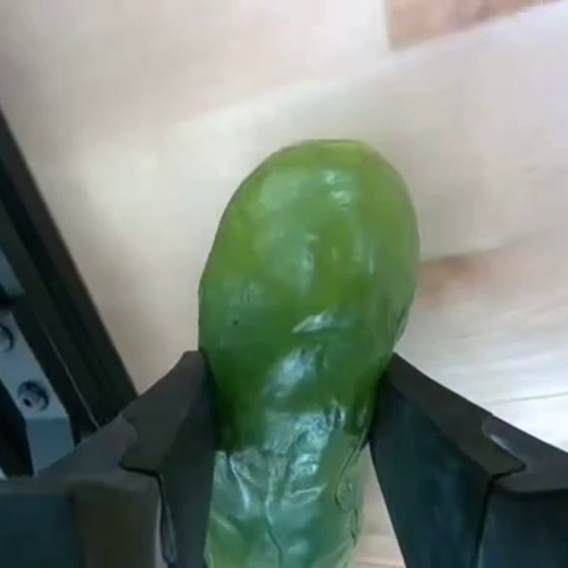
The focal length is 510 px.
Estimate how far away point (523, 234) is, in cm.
11.0
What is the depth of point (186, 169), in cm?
12.8
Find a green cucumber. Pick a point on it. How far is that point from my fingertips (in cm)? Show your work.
Where the fingertips would meet: pixel (292, 378), depth ≈ 11.0 cm
Green cucumber: pixel (308, 278), depth ≈ 8.2 cm
Ahead = object depth - fingertip depth = 8.2 - 11.0 = -2.8 cm
Right of the fingertips ≈ 0.0 cm
Down from the fingertips ≈ -2.1 cm
Distance = sqrt(ahead^2 + right^2 + down^2) = sqrt((-2.8)^2 + 0.0^2 + (-2.1)^2) = 3.5 cm
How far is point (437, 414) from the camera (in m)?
0.075
